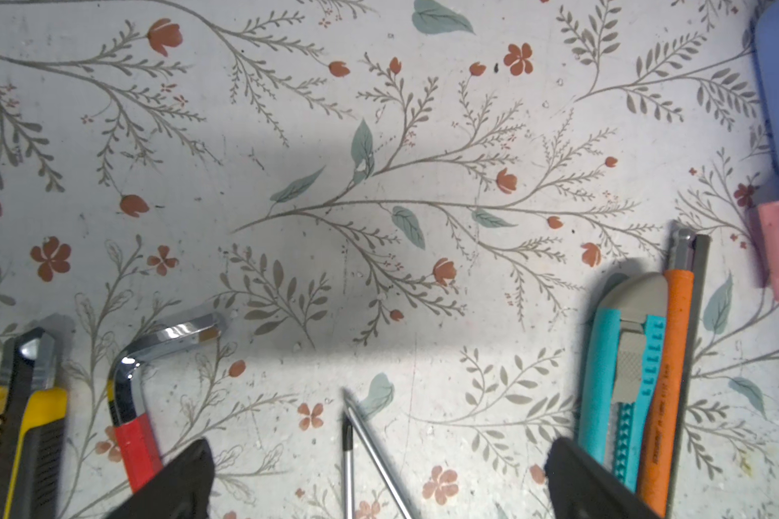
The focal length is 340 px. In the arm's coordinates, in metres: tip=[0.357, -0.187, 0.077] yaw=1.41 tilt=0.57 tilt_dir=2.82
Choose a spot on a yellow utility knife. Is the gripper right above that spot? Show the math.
Yellow utility knife: pixel (0, 498)
Spot straight below the gripper: (362, 394)
Error right in the picture ≈ -0.140 m
Error up in the picture ≈ -0.029 m
Picture right, in the arm's axes = (cos(yaw), sin(yaw)) = (cos(1.41), sin(1.41)) = (0.160, 0.987)
Picture up, in the arm's axes = (-sin(yaw), cos(yaw)) = (-0.987, 0.160)
Move = error right × picture right + error up × picture up = -0.140 × (0.160, 0.987) + (-0.029) × (-0.987, 0.160) = (0.006, -0.143) m
Goal = tip + move = (0.357, -0.187) + (0.006, -0.143) = (0.363, -0.330) m
Length of the move = √(0.006² + (-0.143)²) = 0.143 m
Lined up (within 0.02 m)? 0.143 ≥ 0.02, so no
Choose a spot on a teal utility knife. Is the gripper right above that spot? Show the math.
Teal utility knife: pixel (623, 361)
Spot straight below the gripper: (362, 394)
Error right in the picture ≈ 0.119 m
Error up in the picture ≈ 0.015 m
Picture right, in the arm's axes = (cos(yaw), sin(yaw)) = (cos(1.41), sin(1.41)) = (0.160, 0.987)
Picture up, in the arm's axes = (-sin(yaw), cos(yaw)) = (-0.987, 0.160)
Move = error right × picture right + error up × picture up = 0.119 × (0.160, 0.987) + 0.015 × (-0.987, 0.160) = (0.004, 0.120) m
Goal = tip + move = (0.357, -0.187) + (0.004, 0.120) = (0.361, -0.067) m
Length of the move = √(0.004² + 0.120²) = 0.120 m
Lined up (within 0.02 m)? 0.120 ≥ 0.02, so no
